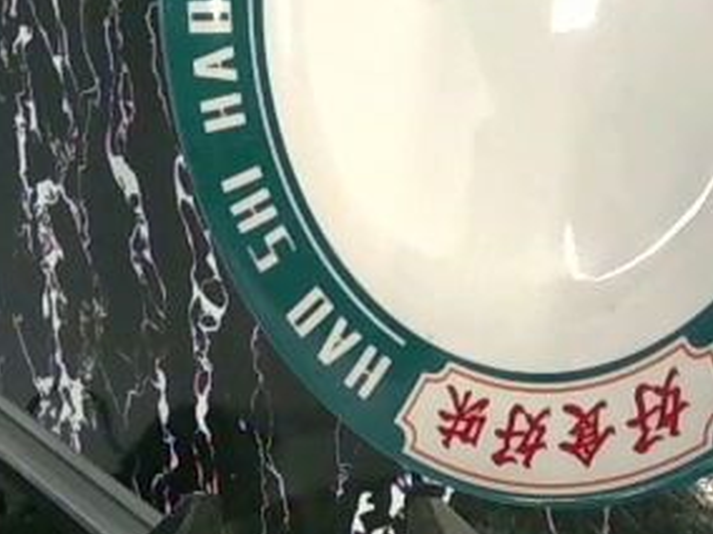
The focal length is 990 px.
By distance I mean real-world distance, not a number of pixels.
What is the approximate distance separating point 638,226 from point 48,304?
16.39 inches

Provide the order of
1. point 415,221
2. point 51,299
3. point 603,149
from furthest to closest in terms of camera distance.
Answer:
1. point 51,299
2. point 415,221
3. point 603,149

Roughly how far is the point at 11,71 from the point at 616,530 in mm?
387

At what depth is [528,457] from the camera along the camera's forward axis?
0.687 ft

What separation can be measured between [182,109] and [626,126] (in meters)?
0.125

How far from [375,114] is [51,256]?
0.328 m

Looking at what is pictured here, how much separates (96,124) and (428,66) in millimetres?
267

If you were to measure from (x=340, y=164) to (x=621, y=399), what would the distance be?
10.0 cm

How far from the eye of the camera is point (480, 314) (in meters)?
0.229

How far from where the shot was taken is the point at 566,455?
0.202m

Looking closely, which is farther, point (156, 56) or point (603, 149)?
point (156, 56)

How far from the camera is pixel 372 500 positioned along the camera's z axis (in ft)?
1.244

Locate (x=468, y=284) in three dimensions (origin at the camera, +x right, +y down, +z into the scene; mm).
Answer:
(26, 4, 233)

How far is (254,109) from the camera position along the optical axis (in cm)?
26.9

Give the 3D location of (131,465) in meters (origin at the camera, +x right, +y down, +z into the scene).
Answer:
(-0.121, 0.107, 0.518)

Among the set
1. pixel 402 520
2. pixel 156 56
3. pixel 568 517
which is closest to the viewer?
pixel 568 517

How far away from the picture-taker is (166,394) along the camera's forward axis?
0.476 metres

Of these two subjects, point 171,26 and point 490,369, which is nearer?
point 490,369

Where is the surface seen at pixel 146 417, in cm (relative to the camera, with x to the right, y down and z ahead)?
(-10.7, 7.7, 49.6)

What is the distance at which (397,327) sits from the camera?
0.805 feet

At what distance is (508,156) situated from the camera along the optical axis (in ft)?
0.754

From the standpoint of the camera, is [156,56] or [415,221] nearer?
[415,221]

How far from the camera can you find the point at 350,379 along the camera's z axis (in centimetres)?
25.0
